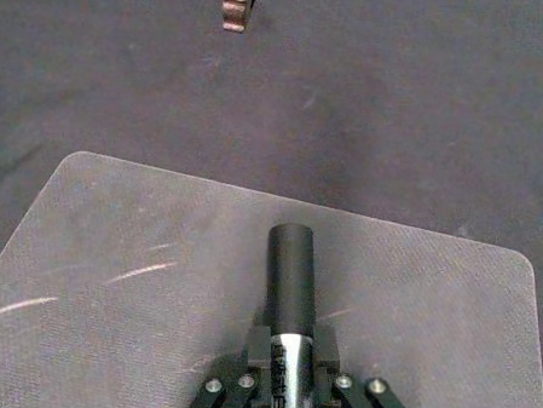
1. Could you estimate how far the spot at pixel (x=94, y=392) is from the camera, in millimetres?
~178 millimetres
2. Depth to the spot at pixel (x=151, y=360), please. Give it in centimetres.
~18.6 centimetres
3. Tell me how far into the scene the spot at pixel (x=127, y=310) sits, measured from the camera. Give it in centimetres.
~19.6 centimetres
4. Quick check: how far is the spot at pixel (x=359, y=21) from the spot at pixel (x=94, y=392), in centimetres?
~25.4 centimetres
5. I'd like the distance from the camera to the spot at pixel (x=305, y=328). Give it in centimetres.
~15.5 centimetres
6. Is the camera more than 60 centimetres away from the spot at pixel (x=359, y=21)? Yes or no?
no
